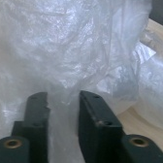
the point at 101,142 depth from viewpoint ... 0.075 m
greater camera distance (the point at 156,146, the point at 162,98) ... the point at 162,98
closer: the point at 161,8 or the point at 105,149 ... the point at 105,149
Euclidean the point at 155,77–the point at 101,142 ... 0.137 m
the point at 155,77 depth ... 0.198 m
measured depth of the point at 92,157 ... 0.079 m
